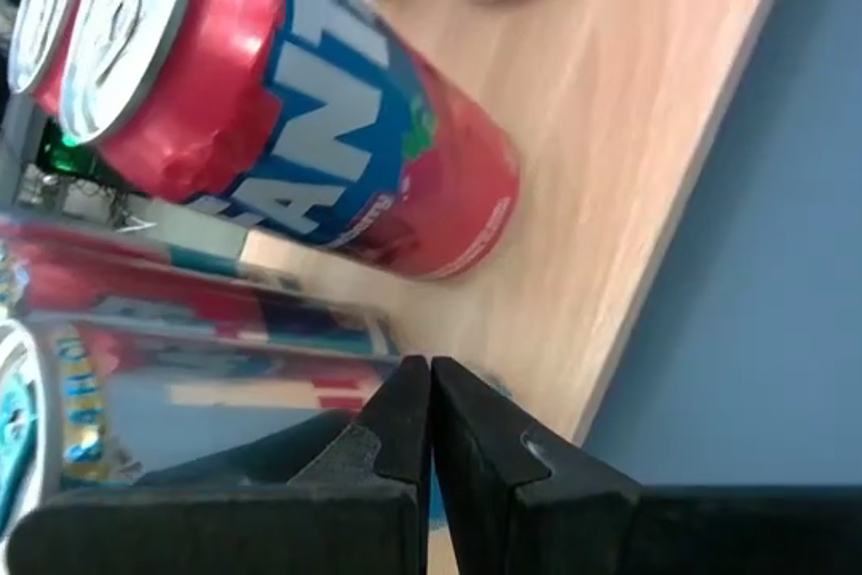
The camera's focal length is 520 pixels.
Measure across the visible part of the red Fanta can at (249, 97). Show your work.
Actual span ≈ 13.4 cm
Opposite edges: (72, 42), (517, 180)
Span in the image = √((517 - 72)² + (180 - 42)²) = 466 px
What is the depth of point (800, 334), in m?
0.158
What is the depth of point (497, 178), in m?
0.168
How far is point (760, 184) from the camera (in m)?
0.173
